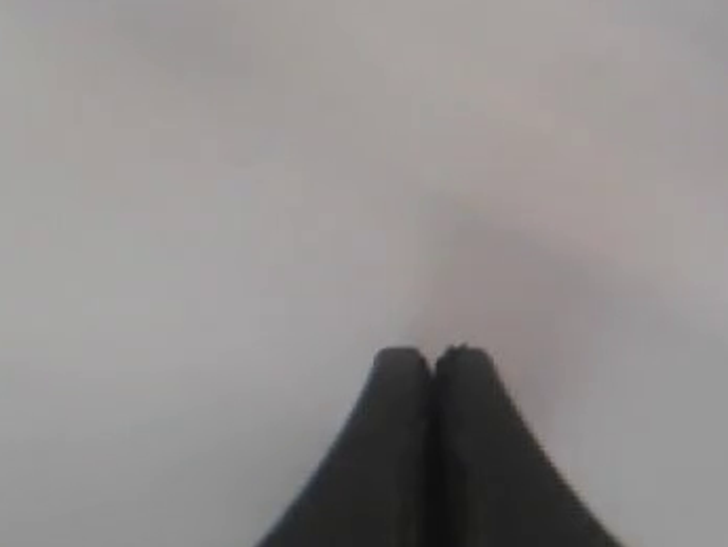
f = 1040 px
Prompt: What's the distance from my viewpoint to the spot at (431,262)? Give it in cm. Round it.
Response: ~14 centimeters

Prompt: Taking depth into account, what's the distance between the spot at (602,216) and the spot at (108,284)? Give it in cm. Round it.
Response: ~7 centimeters

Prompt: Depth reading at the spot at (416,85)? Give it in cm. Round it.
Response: ~14 centimeters

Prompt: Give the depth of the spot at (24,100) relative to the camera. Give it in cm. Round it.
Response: ~13 centimeters

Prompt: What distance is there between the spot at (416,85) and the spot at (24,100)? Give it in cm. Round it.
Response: ~5 centimeters

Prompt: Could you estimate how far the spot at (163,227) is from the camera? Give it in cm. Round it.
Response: ~13 centimeters

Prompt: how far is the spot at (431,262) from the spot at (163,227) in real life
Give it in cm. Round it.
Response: ~3 centimeters

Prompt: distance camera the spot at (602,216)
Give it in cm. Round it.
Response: ~14 centimeters

